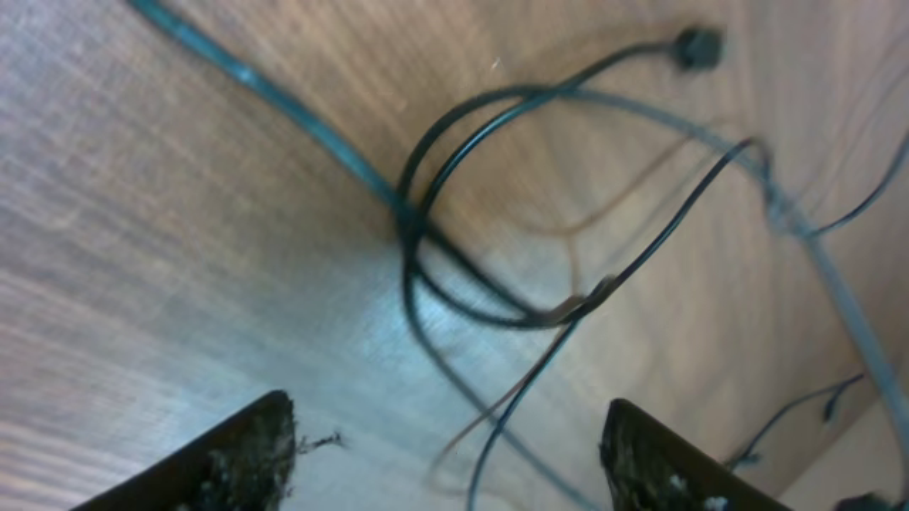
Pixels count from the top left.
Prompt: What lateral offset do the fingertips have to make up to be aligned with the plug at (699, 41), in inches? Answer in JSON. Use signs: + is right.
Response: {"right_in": 3.8}

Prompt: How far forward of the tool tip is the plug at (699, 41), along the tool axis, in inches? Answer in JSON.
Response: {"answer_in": 4.9}

